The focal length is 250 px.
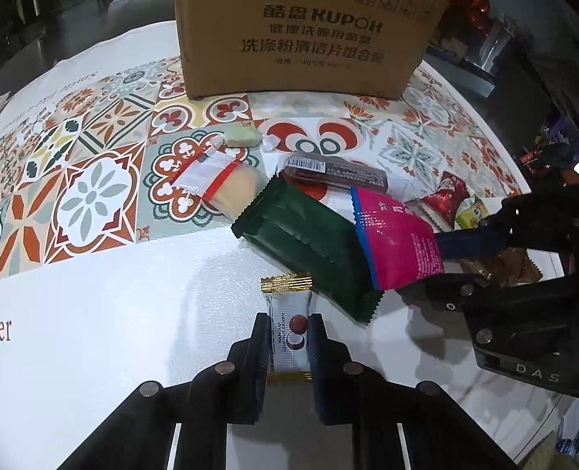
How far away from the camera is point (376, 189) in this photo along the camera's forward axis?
0.517 feet

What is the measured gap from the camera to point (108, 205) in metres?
0.145

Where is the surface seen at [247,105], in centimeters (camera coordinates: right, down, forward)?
(-3.8, -11.8, 20.5)

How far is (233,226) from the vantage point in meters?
0.131

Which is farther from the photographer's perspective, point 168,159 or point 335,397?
point 168,159

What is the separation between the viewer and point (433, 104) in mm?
270

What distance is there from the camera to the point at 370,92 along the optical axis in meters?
0.234

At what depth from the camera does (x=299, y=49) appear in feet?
0.577

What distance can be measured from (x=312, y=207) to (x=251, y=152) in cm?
6.8

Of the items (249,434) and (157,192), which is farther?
(157,192)

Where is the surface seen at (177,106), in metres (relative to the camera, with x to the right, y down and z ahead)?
(-0.104, -0.123, 0.198)

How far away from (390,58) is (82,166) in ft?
0.991

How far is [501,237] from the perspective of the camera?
101mm

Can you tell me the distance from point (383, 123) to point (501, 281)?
7.00 inches

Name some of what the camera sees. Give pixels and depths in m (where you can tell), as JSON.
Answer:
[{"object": "white cloth", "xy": [107, 327], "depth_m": 0.111}, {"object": "cardboard box", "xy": [304, 41]}]

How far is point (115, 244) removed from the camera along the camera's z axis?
5.27 inches

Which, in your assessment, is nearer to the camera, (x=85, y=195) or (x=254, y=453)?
(x=254, y=453)

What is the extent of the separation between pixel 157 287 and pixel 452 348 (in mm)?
192
